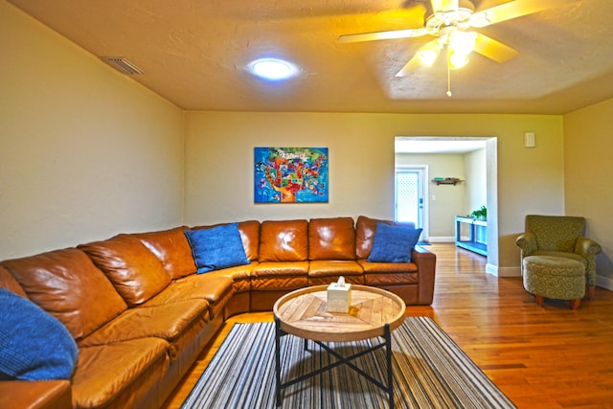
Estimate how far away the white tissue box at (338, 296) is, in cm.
173.3
